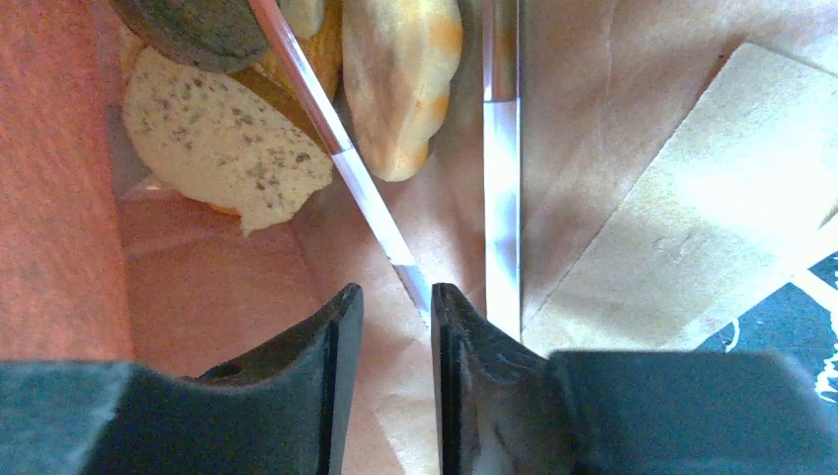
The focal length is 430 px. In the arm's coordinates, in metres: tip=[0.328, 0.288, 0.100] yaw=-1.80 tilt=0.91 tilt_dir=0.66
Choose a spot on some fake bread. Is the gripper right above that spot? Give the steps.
Fake bread: pixel (219, 145)
Going straight down, the gripper lands at: (519, 234)
Gap right in the picture ≈ -0.136 m
Gap up in the picture ≈ 0.036 m
Picture right, in the arm's axes = (cos(yaw), sin(yaw)) = (cos(-1.80), sin(-1.80)) = (-0.227, -0.974)
Picture up, in the arm's axes = (-sin(yaw), cos(yaw)) = (0.974, -0.227)
Move = gap right × picture right + gap up × picture up = -0.136 × (-0.227, -0.974) + 0.036 × (0.974, -0.227) = (0.066, 0.124) m
Target = tip + move = (0.328, 0.288) + (0.066, 0.124) = (0.394, 0.412) m
Length of the move = √(0.066² + 0.124²) = 0.140 m
Lined up (within 0.02 m)? 0.140 ≥ 0.02, so no
